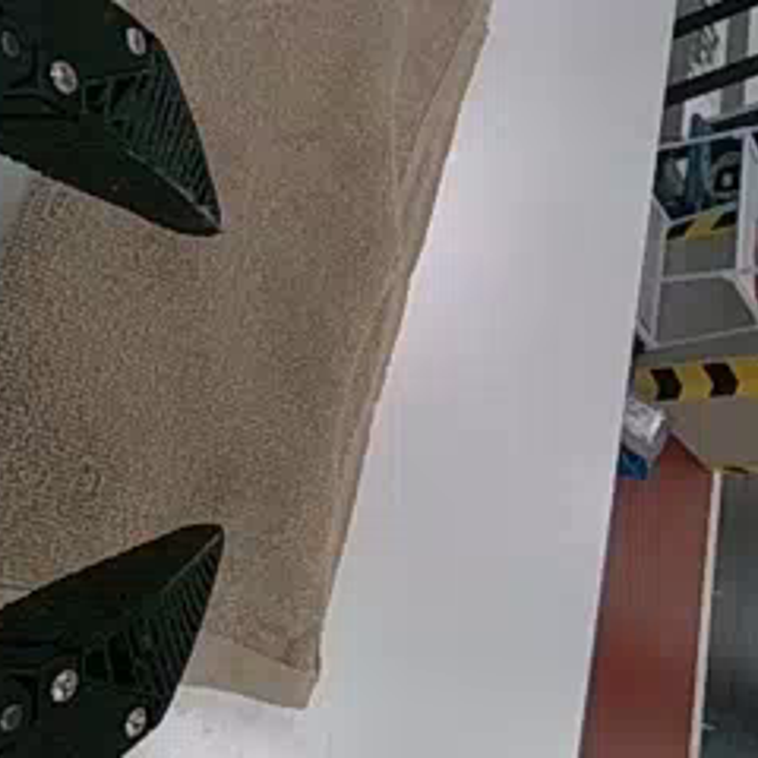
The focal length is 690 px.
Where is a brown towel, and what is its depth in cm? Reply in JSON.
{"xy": [156, 386], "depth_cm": 23.4}
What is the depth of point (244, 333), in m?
0.26
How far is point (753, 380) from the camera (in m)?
2.18
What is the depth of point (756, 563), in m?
3.43
